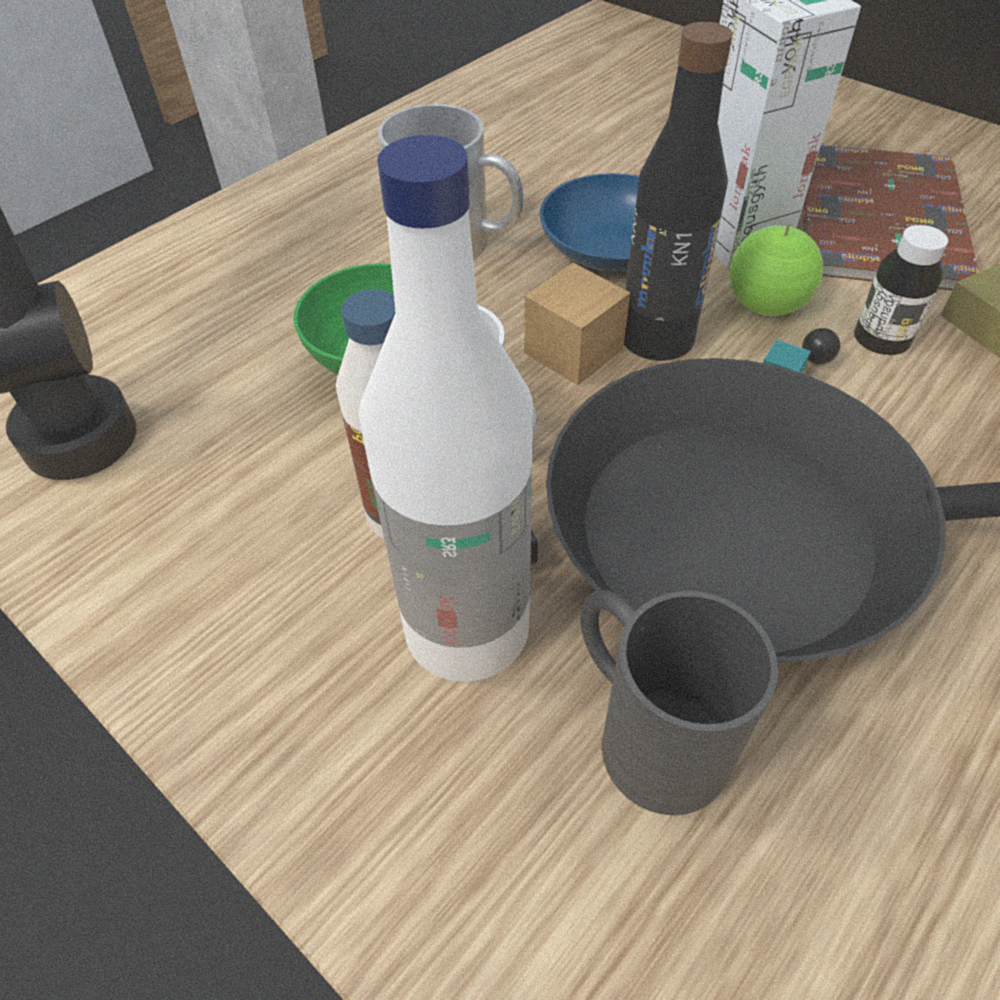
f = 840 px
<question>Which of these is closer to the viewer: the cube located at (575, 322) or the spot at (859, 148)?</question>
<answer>the cube located at (575, 322)</answer>
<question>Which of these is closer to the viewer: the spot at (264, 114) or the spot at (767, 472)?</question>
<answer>the spot at (767, 472)</answer>
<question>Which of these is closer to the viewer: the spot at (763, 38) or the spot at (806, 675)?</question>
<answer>the spot at (806, 675)</answer>
